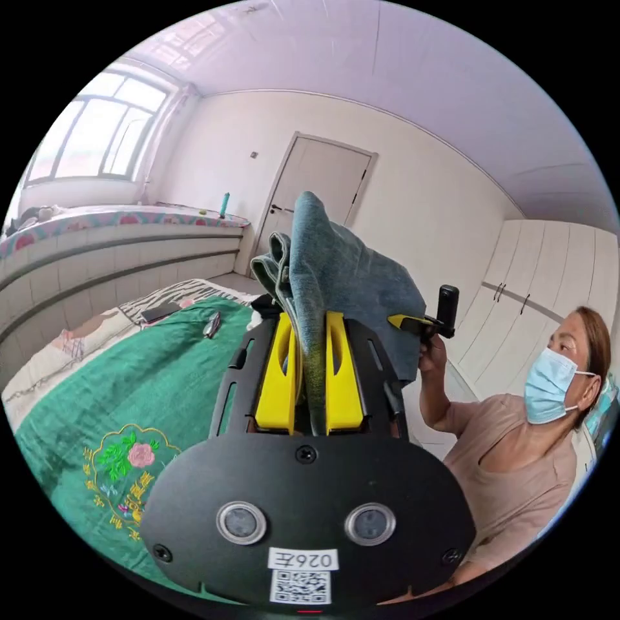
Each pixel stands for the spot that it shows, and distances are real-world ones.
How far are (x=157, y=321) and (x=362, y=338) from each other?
2.309 ft

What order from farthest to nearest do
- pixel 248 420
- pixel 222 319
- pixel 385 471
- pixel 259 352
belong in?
pixel 222 319
pixel 259 352
pixel 248 420
pixel 385 471

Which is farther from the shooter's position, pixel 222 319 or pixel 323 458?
pixel 222 319

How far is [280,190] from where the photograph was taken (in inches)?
84.74

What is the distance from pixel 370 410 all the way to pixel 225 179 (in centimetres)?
317.6

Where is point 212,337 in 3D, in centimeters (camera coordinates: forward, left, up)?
(56.8, 33.9, -7.5)

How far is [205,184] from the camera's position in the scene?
210.5cm

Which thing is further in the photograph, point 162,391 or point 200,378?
point 200,378

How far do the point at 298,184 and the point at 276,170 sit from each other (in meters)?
0.397

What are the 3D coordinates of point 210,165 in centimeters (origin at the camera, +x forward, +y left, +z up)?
(202.2, 159.6, 237.0)

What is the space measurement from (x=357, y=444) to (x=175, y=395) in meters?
0.463

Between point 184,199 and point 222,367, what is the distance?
319.8 centimetres

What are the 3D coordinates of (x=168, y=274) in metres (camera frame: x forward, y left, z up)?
(1.330, 1.299, 0.376)

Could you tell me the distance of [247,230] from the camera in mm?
2272

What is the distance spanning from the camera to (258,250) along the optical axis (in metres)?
2.324

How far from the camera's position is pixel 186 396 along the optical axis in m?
0.349

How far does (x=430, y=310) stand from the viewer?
6.872 ft

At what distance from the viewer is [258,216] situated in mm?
2211

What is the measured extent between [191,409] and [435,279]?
2.651 metres

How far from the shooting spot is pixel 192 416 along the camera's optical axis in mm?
312

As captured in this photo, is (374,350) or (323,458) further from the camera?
(374,350)

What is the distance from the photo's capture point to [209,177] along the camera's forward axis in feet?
6.820

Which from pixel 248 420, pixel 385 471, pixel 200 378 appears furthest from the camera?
pixel 200 378
